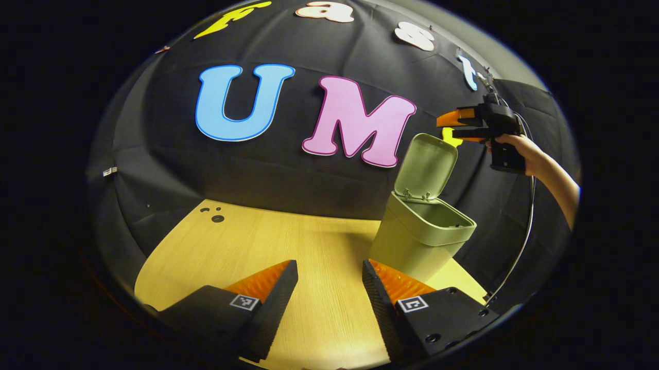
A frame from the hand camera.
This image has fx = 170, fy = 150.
which is nearer, the green bin at pixel x=419, y=241 or the spot at pixel x=359, y=183 Answer: the green bin at pixel x=419, y=241
is the spot at pixel x=447, y=219 behind the wooden table at pixel x=288, y=241 depth-wise
Answer yes or no. Answer: no
camera to the spot at pixel x=219, y=94 distance pls Answer: ~13.7 inches
Along the viewing direction, how far away is the spot at pixel x=329, y=300? Answer: ~12.2 inches
